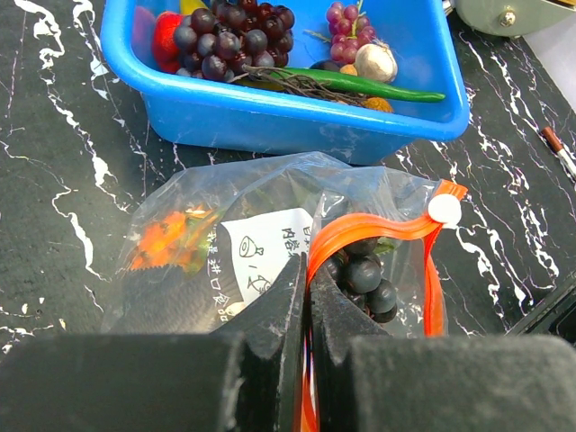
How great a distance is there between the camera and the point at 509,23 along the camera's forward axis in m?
0.57

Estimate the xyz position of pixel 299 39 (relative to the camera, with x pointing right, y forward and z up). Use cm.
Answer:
(1.5, 48.1, 21.8)

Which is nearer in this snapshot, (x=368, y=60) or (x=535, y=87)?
(x=368, y=60)

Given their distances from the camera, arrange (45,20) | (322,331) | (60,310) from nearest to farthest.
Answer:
1. (322,331)
2. (60,310)
3. (45,20)

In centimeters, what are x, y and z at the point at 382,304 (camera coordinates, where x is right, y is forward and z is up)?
(4.9, 19.9, -4.6)

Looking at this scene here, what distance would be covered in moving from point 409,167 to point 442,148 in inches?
2.72

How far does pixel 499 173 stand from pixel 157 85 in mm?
462

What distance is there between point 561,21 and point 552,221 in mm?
323

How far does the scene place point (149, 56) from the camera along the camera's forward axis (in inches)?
14.32

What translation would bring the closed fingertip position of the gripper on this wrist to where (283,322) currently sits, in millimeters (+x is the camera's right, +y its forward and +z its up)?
(-8, -61, -4)

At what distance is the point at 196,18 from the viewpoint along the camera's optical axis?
329 mm

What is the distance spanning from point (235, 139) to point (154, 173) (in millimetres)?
81

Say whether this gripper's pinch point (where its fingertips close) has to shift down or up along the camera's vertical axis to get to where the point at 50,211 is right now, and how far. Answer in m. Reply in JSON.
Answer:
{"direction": "up", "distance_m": 0.023}

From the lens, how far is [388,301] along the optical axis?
7.79 inches

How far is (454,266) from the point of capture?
1.457ft

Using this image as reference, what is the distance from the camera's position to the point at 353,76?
36.9cm

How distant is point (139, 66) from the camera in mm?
261

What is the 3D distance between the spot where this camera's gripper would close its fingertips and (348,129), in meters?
0.22

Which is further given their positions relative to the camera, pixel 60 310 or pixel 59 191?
pixel 59 191

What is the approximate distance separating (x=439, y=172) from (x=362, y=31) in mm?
201

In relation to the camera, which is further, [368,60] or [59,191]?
[368,60]

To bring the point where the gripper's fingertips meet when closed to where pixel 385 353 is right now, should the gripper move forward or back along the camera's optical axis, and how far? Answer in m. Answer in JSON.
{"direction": "back", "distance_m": 0.116}

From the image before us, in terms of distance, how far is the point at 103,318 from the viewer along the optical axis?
12.22 inches

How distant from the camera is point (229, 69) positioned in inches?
13.52

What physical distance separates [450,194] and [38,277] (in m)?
0.31

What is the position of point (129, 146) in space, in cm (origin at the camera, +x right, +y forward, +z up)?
(-14.7, 37.2, 6.5)

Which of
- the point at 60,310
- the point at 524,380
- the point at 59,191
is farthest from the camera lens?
the point at 59,191
